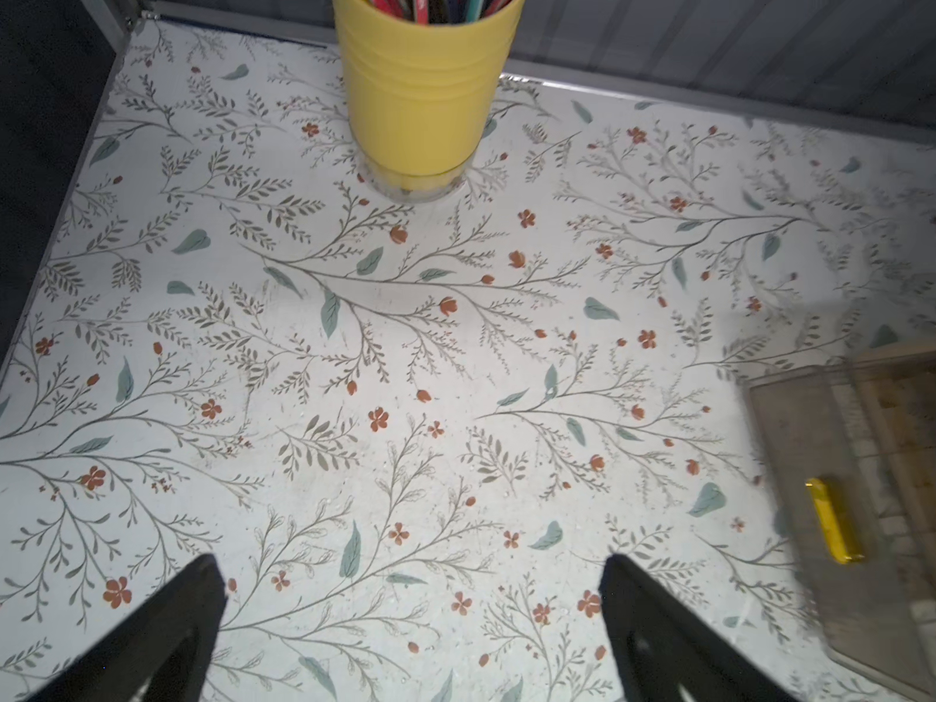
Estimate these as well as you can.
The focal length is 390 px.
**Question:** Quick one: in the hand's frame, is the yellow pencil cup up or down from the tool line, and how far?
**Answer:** 0.118 m up

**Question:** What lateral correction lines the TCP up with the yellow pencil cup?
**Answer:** 0.006 m to the right

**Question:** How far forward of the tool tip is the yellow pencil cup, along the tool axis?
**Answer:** around 0.198 m

